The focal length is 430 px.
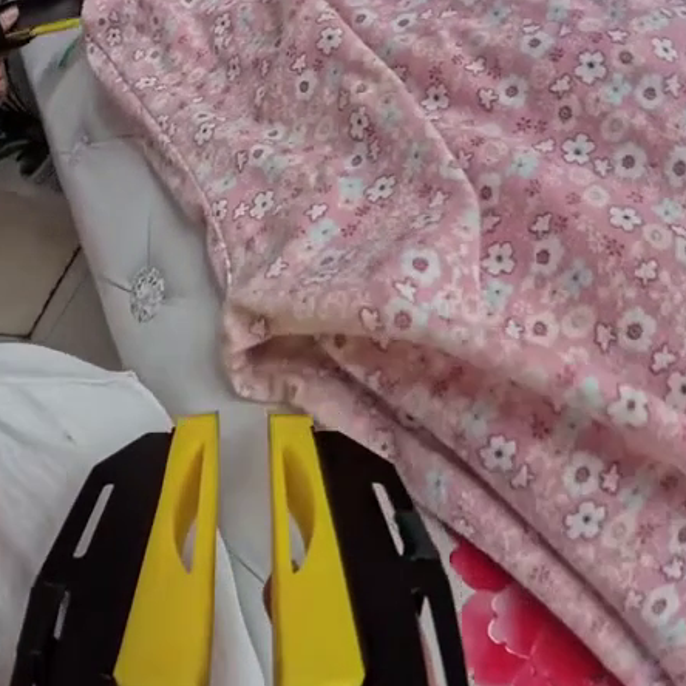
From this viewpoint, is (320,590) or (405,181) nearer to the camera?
(320,590)

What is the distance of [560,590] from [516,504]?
0.104 feet

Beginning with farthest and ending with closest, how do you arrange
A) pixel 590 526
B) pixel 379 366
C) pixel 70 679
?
pixel 379 366, pixel 590 526, pixel 70 679

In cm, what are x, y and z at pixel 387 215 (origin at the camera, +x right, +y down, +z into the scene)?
(1.7, -4.5, 15.7)

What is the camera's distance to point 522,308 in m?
0.14

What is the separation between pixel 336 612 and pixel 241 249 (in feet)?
0.49

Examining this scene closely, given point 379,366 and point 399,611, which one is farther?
point 379,366

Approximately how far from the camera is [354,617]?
0.210 feet

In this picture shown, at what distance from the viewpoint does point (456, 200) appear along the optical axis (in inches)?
5.75

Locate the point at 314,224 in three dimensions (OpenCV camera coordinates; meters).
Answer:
(-0.009, -0.045, 0.167)

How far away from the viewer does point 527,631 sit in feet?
0.40

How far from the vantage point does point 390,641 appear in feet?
0.20

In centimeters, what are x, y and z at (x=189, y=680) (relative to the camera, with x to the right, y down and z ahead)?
(-2.0, 4.9, 4.8)

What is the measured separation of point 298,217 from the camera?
0.17 m

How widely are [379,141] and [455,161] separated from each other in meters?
0.03

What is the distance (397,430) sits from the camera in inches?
5.91

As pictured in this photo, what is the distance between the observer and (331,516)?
84 mm

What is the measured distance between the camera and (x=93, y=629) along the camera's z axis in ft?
0.17

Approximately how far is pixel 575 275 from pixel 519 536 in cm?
8.0

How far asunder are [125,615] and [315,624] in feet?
0.10

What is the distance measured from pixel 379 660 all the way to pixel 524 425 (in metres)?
0.09

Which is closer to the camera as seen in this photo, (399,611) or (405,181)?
(399,611)

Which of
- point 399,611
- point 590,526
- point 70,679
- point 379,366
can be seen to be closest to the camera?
point 70,679
